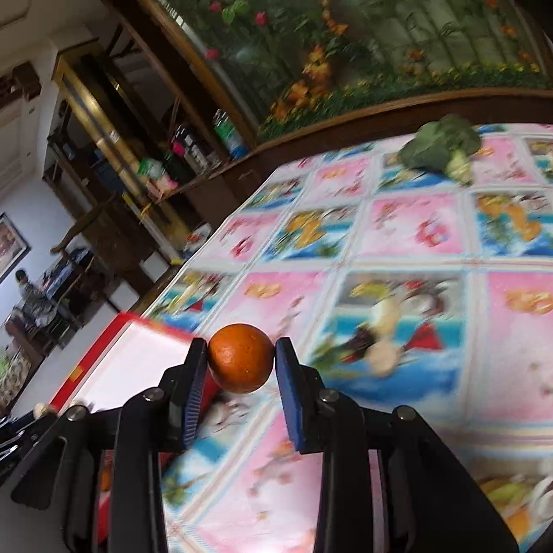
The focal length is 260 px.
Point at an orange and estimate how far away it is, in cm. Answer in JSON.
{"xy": [240, 352], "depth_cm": 11.1}
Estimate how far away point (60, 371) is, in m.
2.528
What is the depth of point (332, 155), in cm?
49.8
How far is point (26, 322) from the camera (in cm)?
317.1
